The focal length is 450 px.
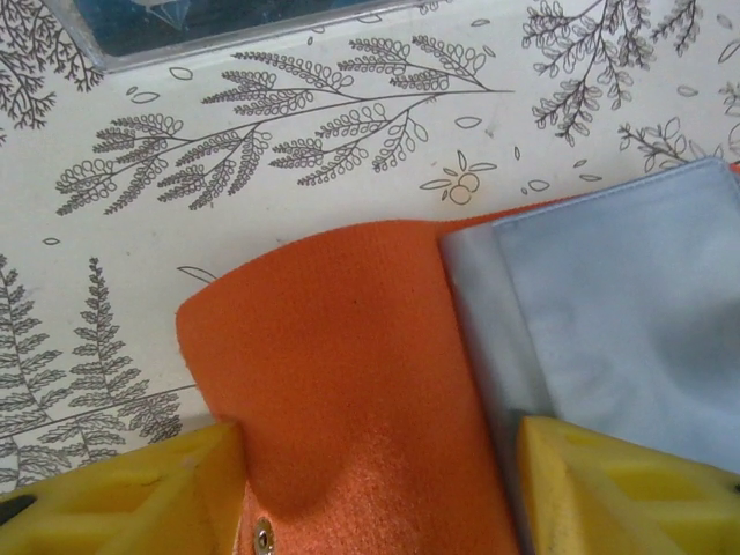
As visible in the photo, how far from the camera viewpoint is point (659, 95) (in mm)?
118

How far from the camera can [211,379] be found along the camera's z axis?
0.318 ft

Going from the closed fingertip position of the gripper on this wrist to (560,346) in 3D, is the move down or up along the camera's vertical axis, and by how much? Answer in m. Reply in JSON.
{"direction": "up", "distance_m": 0.020}

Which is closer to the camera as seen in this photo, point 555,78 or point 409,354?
point 409,354

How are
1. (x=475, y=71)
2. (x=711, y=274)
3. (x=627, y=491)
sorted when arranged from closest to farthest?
(x=627, y=491) < (x=711, y=274) < (x=475, y=71)

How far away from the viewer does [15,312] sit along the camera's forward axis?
0.099 meters

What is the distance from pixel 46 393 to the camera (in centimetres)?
9.7

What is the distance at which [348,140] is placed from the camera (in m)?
0.109

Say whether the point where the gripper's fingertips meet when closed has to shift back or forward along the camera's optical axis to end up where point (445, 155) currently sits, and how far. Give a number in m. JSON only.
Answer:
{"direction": "forward", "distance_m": 0.017}

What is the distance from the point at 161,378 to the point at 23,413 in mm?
29

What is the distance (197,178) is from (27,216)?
38 millimetres

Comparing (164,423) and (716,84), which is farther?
(716,84)

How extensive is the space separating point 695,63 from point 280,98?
111 mm

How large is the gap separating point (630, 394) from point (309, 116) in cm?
9.4

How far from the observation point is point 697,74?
0.393ft

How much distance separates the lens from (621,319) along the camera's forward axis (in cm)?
9.1

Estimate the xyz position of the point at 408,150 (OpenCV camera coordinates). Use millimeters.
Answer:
(9, -31, 110)

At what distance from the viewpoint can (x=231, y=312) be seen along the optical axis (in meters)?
0.095

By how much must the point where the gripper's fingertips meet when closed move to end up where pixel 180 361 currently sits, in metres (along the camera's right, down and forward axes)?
(-0.045, -0.016, 0.007)

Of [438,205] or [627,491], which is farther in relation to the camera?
[438,205]

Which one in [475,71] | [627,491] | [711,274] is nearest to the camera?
[627,491]

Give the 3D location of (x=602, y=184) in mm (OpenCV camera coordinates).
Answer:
(58, -24, 114)

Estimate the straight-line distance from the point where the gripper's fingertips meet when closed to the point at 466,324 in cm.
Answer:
3.0

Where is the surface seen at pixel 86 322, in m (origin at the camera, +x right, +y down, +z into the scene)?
(-0.064, 0.010, 0.100)

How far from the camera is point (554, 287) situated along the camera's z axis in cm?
9.3

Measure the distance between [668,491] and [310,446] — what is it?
6.2 cm

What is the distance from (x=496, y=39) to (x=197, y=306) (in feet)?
0.326
